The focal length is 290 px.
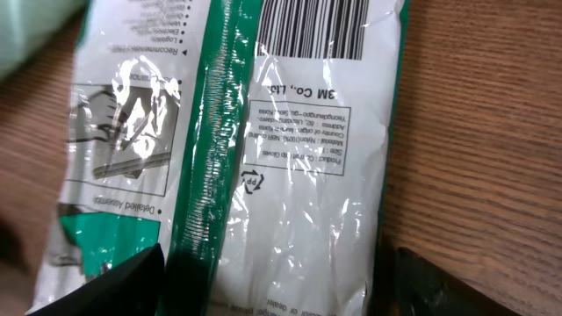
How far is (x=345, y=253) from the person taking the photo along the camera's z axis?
84mm

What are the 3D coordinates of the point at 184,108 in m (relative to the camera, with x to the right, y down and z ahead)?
(-0.032, -0.017, 0.096)

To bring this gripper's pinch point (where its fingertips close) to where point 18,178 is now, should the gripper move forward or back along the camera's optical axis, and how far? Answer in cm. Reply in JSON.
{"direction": "forward", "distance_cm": 4.3}

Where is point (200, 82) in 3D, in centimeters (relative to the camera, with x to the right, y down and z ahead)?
(-2.6, -2.5, 9.6)

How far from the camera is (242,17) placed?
9.7 centimetres

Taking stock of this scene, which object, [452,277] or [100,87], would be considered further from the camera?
[100,87]

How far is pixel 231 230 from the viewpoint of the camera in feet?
0.290

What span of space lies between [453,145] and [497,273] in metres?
0.043

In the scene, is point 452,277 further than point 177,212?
No

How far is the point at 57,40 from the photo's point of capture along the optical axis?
14.2cm

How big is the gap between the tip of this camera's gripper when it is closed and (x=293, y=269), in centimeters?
1.1

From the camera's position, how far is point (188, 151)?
9.4cm

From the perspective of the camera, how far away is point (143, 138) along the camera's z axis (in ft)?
0.322

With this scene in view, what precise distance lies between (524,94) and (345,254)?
0.261 ft

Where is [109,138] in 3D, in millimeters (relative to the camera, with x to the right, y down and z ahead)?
(-60, -7, 101)

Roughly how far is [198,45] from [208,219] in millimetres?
60

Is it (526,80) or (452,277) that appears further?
(526,80)

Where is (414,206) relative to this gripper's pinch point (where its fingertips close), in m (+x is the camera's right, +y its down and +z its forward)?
(0.047, -0.018, 0.002)

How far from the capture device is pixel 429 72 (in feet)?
0.329

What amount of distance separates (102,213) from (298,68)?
8.2cm

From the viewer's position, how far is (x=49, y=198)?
13.2 centimetres

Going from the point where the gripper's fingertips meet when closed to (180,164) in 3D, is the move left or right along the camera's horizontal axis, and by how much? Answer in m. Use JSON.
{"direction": "left", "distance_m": 0.032}

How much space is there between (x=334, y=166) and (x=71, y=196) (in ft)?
0.305

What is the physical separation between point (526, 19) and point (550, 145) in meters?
0.043

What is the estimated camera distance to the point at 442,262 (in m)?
0.093
